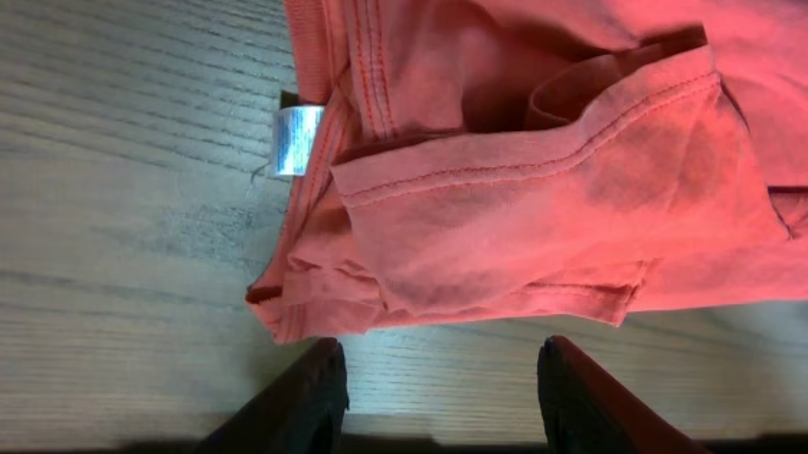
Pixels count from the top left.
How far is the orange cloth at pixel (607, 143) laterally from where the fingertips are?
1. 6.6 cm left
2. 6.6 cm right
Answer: 2
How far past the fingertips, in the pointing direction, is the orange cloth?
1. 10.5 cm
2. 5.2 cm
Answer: 1
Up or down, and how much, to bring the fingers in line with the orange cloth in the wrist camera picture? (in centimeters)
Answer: 0.9 cm up.
